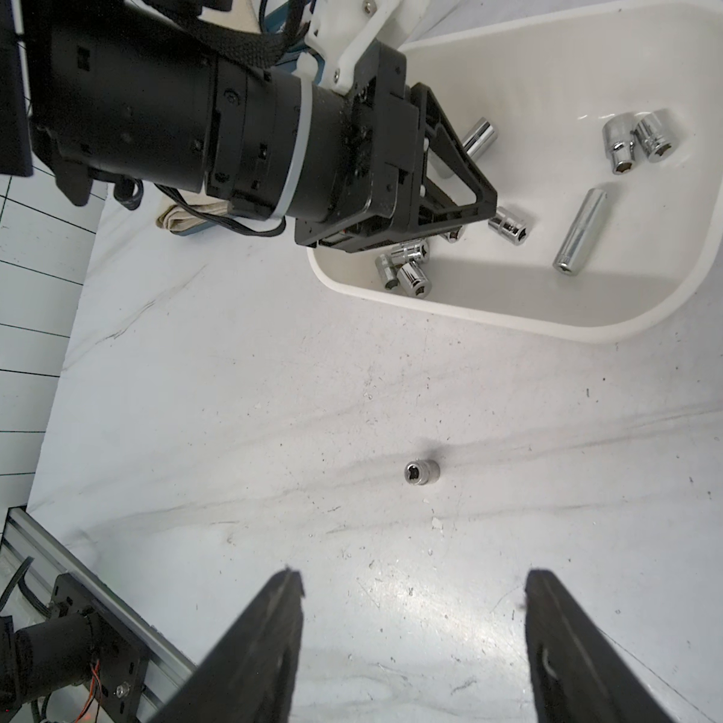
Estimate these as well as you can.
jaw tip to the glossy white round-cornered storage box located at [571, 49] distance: 11 in.
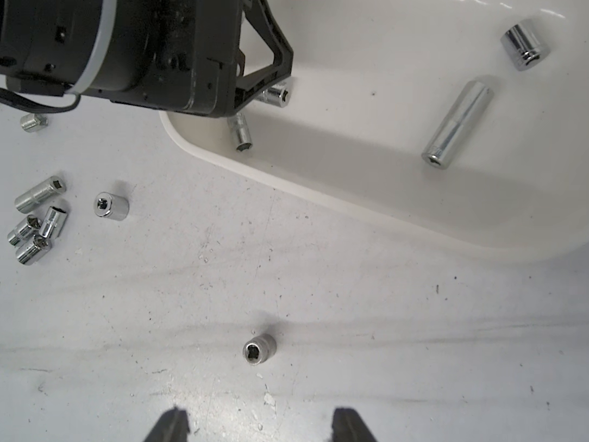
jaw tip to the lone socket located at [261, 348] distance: 5 in.
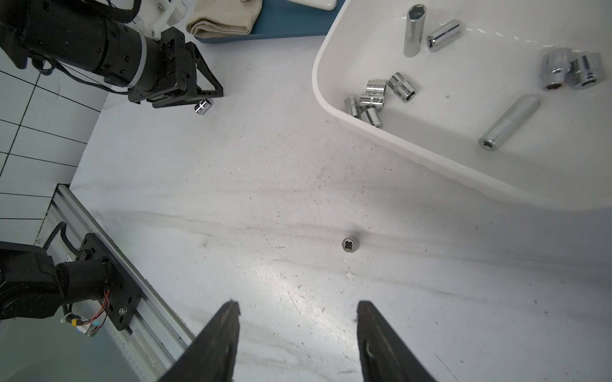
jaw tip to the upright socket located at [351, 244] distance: 5 in.
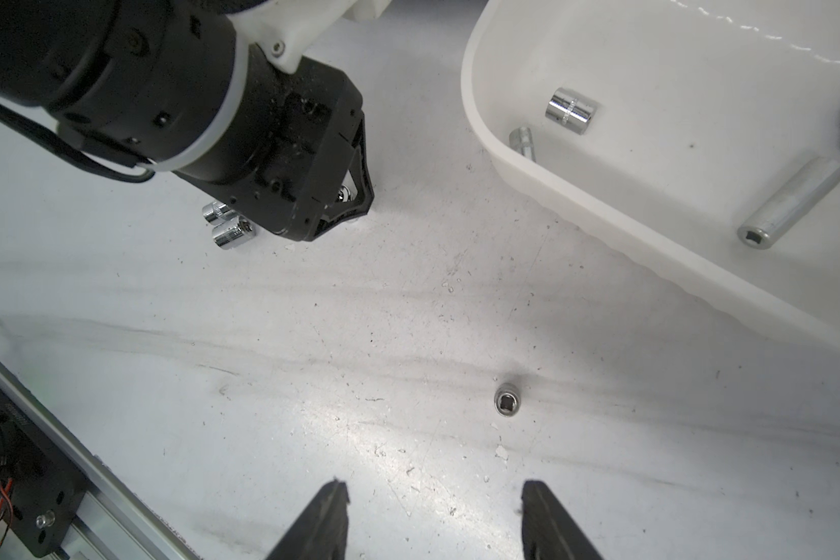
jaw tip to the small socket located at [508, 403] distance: 4 in.
